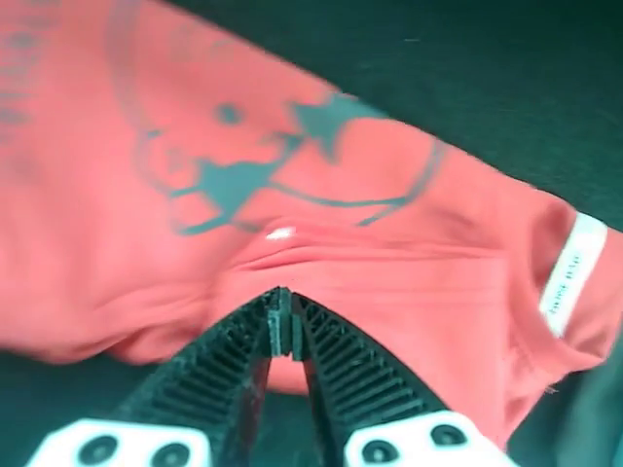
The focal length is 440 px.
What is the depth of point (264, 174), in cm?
18.6
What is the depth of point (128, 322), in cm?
17.8
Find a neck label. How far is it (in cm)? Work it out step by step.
Position in the image: (573, 273)
Edge pixels: (548, 326), (595, 218)
Span in pixels = sqrt((595 - 548)^2 + (326 - 218)^2) = 118 px
Physical span: about 4.8 cm
Depth = focal length * physical span / span in pixels = 440 * 4.8 / 118 = 17.9 cm
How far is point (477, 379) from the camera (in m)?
0.170
